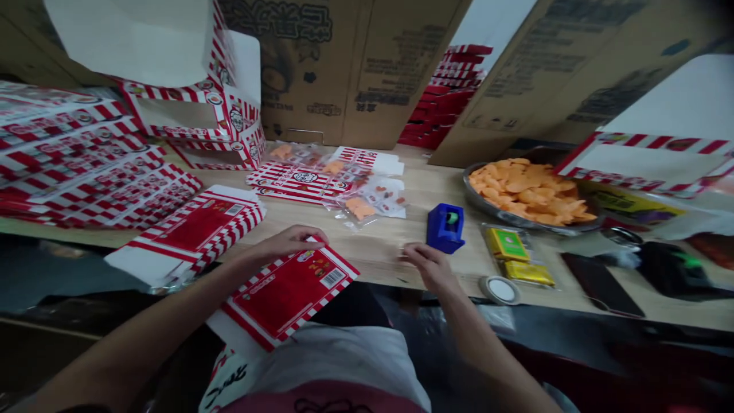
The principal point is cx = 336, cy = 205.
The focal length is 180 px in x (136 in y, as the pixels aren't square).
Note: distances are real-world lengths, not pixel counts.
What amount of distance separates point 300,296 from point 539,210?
0.645m

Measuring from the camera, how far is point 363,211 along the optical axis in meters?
0.479

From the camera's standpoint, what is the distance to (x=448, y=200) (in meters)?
0.582

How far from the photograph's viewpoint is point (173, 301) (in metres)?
0.231

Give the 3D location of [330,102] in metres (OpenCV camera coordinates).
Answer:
(-0.020, -0.440, 0.583)

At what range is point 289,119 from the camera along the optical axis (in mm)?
661

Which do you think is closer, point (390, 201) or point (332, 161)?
point (390, 201)

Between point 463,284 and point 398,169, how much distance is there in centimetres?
48.7

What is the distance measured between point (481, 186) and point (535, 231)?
0.716ft

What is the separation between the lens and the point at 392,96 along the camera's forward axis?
56.1 cm

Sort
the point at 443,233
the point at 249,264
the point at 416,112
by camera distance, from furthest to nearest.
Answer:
the point at 416,112 > the point at 443,233 > the point at 249,264

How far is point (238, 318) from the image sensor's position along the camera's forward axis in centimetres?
28.0

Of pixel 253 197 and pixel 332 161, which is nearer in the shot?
pixel 253 197

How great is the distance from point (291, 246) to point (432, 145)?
2.744 ft

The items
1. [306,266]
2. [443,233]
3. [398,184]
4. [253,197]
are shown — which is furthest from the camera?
[398,184]

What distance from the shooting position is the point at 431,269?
0.982ft

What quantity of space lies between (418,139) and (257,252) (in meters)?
0.853

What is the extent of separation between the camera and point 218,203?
1.439 ft

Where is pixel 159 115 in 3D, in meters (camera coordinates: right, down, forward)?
(-0.479, -0.322, 0.488)

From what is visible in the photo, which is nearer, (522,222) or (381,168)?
(522,222)

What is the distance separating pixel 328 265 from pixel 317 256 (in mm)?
30

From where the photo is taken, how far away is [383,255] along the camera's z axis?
419 millimetres

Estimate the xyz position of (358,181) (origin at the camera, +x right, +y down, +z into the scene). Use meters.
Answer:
(0.072, -0.101, 0.584)
